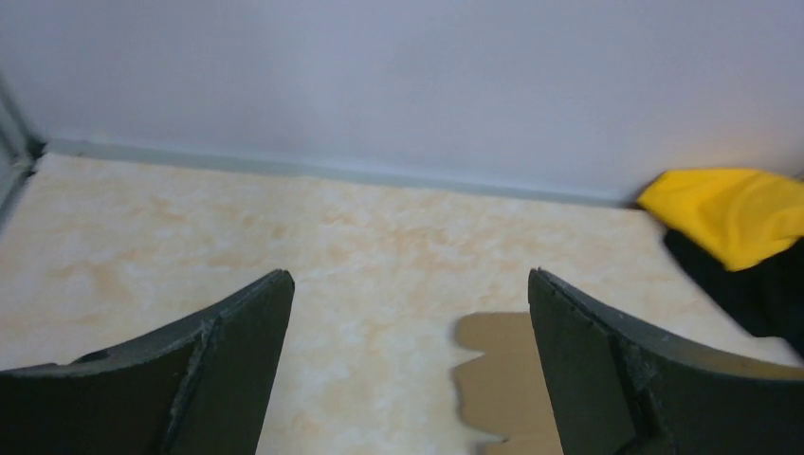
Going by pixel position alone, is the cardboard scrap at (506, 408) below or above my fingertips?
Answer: The cardboard scrap at (506, 408) appears below the fingertips in the 2D image.
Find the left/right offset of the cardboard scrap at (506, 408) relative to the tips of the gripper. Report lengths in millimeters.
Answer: Should be 104mm right.
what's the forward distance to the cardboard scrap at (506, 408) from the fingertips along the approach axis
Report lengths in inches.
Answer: Estimated 2.0in.
